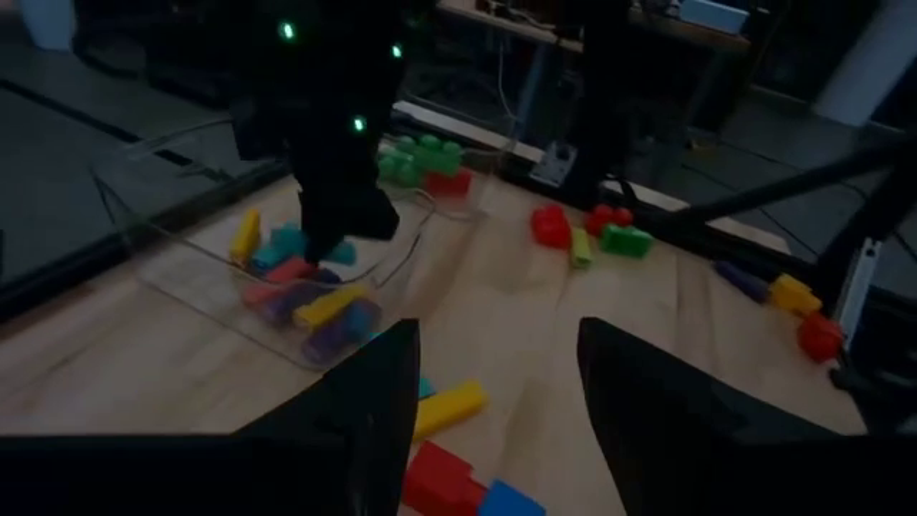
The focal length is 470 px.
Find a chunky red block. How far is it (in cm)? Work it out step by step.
Pixel: (820, 336)
Edge pixels: (805, 352), (835, 322)
Span in the image = √((835 - 805)² + (352 - 322)²) = 42 px
True span ≈ 5.3 cm
Distance = focal length × true span / span in the image = 470 × 5.3 / 42 = 59.3 cm
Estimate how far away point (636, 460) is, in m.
0.079
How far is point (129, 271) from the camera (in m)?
0.422
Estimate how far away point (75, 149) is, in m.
2.067
